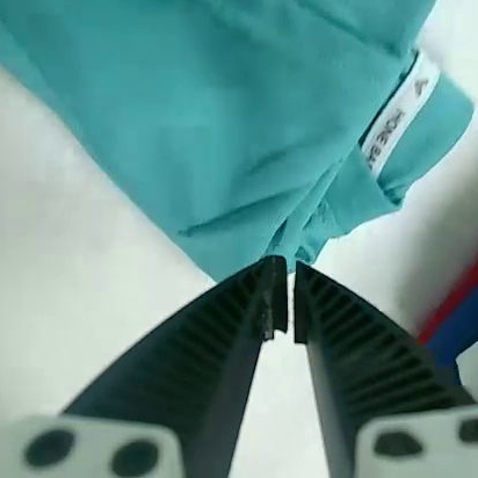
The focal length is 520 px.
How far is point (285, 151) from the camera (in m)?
0.19
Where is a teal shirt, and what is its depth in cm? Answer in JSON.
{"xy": [221, 59], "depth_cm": 18.5}
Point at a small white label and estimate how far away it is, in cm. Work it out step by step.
Position in the image: (410, 98)
Opposite edges: (367, 164), (431, 61)
Apparent span = √((431 - 367)² + (164 - 61)²) = 121 px
True span ≈ 4.3 cm
Distance from the camera = focal length · true span / apparent span = 520 · 4.3 / 121 = 18.5 cm
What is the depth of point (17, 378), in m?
0.21
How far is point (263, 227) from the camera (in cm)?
19.4
